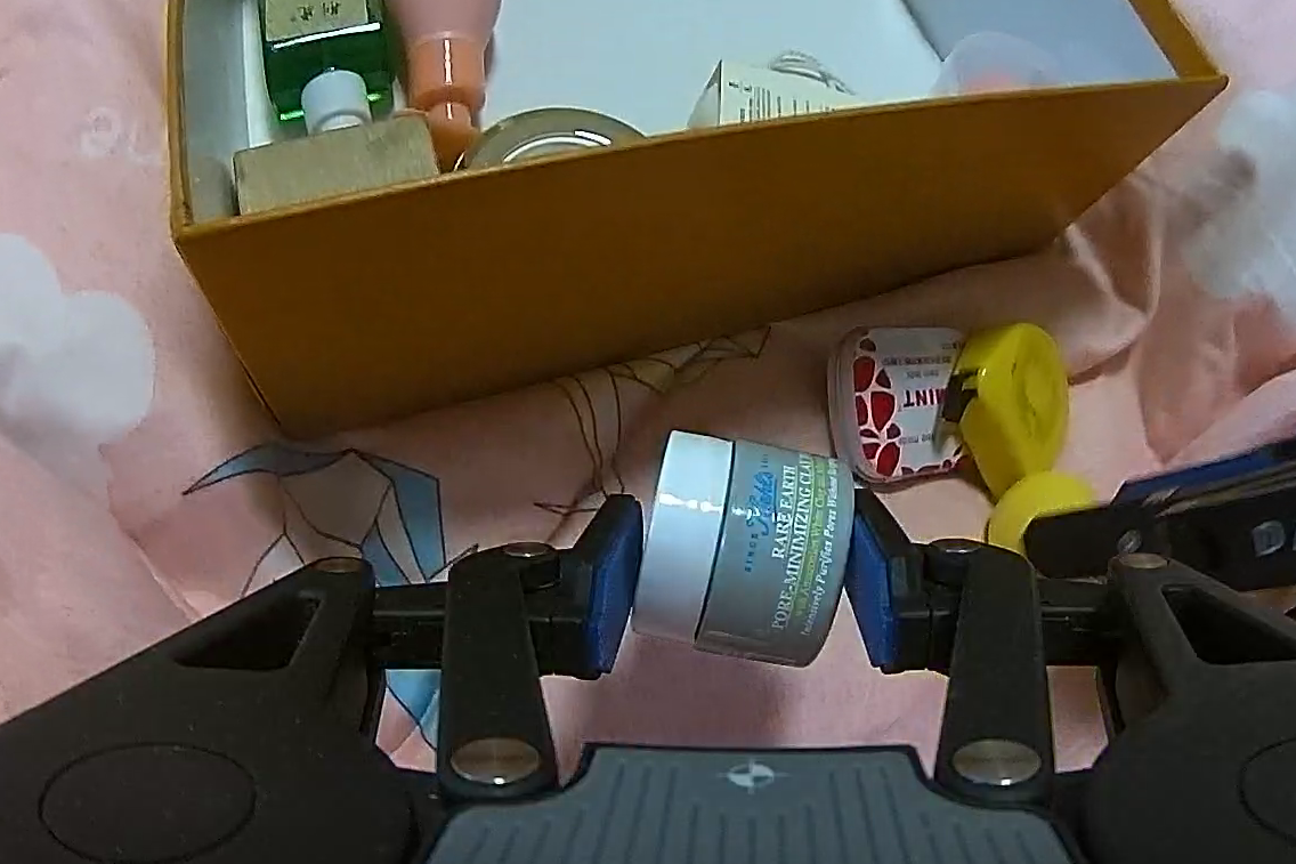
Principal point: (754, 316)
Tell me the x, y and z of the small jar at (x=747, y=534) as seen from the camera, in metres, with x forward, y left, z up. (0.130, 0.000, -0.035)
